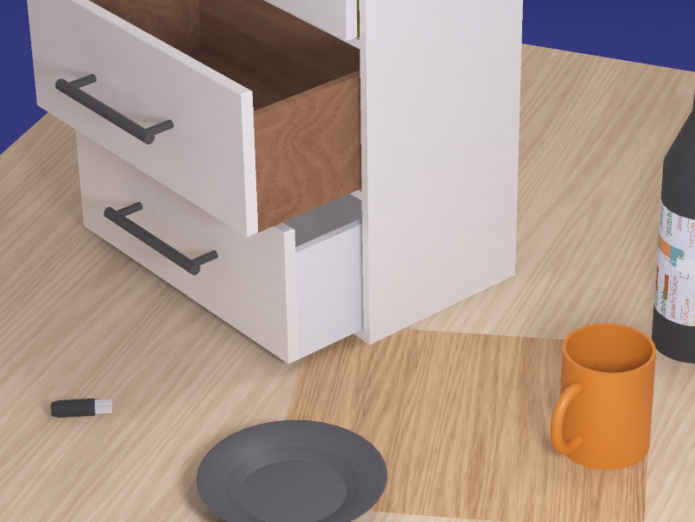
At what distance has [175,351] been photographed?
2.064 m

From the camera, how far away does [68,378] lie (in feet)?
6.656

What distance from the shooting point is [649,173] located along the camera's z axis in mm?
2335

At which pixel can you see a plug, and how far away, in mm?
(80, 407), 1970 mm

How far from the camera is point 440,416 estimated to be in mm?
1967

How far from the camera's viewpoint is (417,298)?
2.084 meters

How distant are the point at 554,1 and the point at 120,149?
255.6cm

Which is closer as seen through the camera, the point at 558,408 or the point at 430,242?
the point at 558,408

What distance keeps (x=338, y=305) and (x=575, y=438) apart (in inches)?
10.73

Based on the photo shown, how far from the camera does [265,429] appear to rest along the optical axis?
1.922 meters

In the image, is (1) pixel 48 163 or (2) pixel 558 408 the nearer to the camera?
(2) pixel 558 408

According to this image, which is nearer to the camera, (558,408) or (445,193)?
(558,408)

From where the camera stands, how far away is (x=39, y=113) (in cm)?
410.5

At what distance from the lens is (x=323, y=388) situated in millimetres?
2007

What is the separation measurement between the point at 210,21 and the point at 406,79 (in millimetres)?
317

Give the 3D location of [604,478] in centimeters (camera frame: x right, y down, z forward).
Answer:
(21.6, 18.3, 188.8)

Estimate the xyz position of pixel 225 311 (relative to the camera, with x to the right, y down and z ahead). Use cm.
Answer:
(-11.3, 4.7, 207.8)

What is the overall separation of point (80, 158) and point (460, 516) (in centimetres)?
58.6
